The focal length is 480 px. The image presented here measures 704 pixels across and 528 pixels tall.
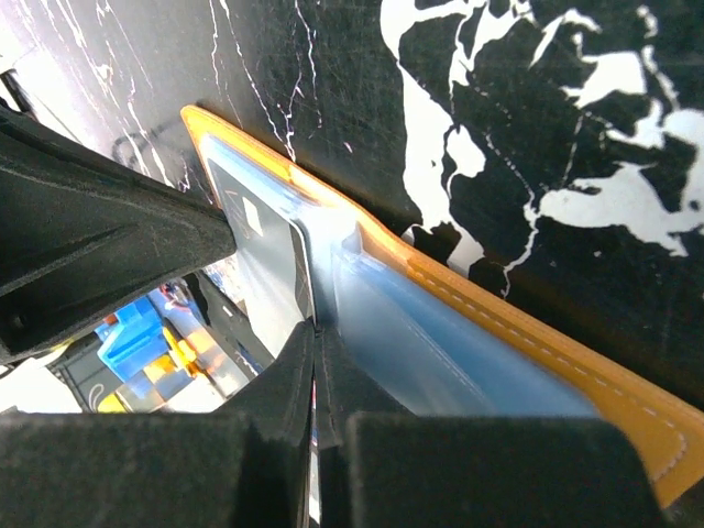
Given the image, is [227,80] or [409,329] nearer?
[409,329]

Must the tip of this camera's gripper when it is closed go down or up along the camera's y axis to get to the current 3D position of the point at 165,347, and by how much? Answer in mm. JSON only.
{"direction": "down", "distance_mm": 122}

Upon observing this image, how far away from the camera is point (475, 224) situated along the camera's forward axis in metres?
0.09

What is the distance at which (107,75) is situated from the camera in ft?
0.69

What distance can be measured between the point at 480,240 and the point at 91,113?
0.29 m

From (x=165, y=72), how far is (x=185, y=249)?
6.0 cm

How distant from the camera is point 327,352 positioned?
11.2 cm

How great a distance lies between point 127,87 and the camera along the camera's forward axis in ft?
0.65

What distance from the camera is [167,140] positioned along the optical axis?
19.9cm

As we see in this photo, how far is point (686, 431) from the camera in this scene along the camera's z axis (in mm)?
73

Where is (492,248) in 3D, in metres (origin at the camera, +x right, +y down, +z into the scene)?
(0.025, -0.003, 0.087)

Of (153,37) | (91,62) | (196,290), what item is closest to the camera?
(153,37)

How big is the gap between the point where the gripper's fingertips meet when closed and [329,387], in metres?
0.06

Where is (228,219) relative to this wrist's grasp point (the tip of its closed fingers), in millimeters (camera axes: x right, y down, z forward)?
(-31, -36, 14)

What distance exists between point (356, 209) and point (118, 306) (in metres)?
0.10

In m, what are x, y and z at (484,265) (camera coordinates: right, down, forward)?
(0.025, 0.000, 0.091)

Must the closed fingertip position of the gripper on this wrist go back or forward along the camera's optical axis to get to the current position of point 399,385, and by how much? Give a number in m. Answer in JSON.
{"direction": "back", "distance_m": 0.031}

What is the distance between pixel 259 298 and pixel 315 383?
0.09m

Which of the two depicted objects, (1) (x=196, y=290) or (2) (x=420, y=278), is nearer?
(2) (x=420, y=278)

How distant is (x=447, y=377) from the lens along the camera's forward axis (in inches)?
3.95

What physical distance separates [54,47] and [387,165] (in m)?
0.27

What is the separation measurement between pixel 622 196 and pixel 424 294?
46 millimetres

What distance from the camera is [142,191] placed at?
14.7cm

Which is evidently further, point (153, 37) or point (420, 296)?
point (153, 37)

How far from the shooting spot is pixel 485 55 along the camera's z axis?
66 mm

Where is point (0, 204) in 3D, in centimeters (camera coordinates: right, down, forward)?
(-9.9, -1.7, 12.7)

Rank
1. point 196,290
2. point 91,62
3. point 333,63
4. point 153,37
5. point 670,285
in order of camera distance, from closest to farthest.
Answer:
point 670,285 < point 333,63 < point 153,37 < point 91,62 < point 196,290
